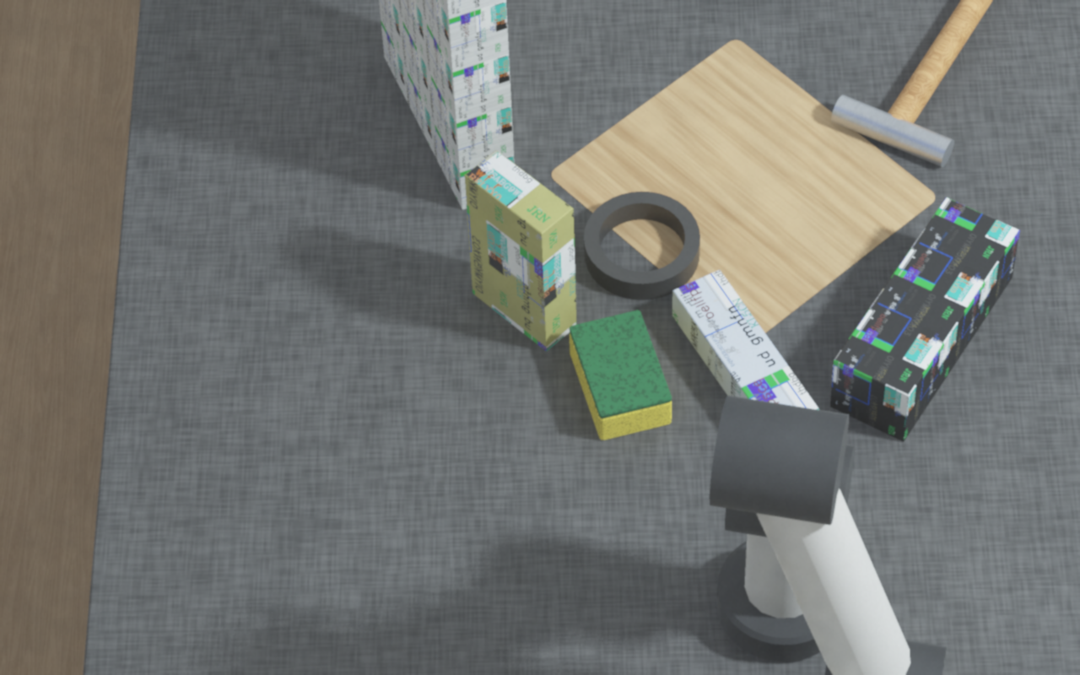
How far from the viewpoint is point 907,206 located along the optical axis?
2951mm

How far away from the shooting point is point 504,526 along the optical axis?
2765 mm

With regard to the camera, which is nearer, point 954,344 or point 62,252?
point 954,344

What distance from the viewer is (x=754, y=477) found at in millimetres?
2357

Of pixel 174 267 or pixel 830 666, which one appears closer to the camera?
pixel 830 666

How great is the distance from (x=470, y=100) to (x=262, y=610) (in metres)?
0.477

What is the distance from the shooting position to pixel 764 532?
2.553m

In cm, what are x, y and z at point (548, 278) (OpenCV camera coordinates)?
(0.7, -4.9, 278.9)

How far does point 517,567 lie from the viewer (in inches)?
107.92

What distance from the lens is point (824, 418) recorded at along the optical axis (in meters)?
2.369

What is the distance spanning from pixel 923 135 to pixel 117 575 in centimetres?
82.1

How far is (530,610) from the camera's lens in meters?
2.717

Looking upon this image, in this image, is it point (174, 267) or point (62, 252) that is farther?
point (62, 252)

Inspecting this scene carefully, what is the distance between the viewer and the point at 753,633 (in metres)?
2.660

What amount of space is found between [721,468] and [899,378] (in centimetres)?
43.7

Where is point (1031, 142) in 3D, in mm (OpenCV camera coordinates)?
(445, -177, 2991)

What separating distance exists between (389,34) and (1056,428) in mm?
706
